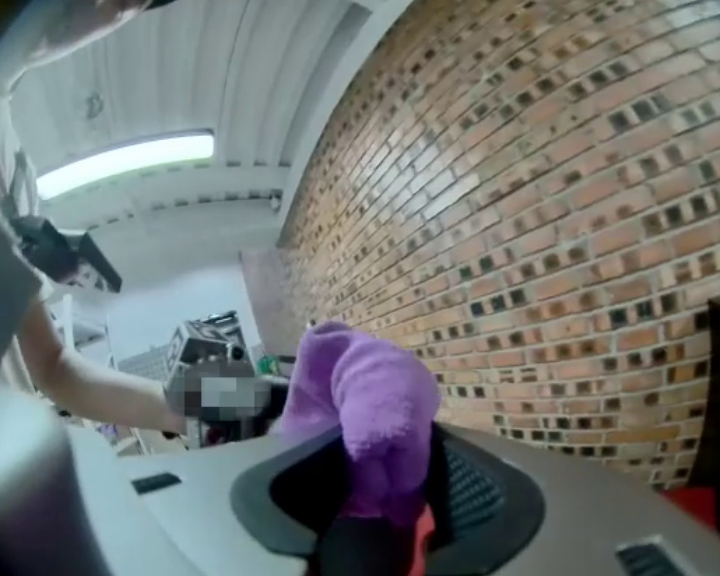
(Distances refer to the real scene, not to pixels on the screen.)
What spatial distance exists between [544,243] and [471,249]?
0.714ft

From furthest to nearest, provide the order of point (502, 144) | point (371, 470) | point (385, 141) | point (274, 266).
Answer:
point (274, 266) > point (385, 141) > point (502, 144) > point (371, 470)

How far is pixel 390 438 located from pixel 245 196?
102.64 inches

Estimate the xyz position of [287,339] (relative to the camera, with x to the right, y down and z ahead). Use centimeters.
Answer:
(-108.4, 73.4, 300.6)

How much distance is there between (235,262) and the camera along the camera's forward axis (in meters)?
5.49

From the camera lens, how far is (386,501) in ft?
0.22

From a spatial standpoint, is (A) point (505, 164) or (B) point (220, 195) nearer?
(A) point (505, 164)

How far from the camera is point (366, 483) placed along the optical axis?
68 millimetres

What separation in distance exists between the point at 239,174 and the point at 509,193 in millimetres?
2160

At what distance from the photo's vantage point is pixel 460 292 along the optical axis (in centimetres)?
65.5

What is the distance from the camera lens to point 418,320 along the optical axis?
0.84 m

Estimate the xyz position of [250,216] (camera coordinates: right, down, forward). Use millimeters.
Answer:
(-1151, -766, 2108)

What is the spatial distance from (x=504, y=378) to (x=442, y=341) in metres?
0.26

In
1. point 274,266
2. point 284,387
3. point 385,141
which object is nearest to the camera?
point 284,387

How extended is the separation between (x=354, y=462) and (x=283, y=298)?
2.78 metres

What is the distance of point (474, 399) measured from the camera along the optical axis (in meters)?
0.65

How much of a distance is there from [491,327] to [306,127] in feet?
5.80

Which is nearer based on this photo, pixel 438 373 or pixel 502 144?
pixel 502 144

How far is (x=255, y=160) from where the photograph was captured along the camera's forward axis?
174.4 cm

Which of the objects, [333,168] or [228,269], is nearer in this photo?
[333,168]

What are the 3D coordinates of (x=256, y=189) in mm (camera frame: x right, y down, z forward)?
(-1007, -958, 1906)

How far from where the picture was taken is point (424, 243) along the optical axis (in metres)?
0.75

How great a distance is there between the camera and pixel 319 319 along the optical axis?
1758 mm
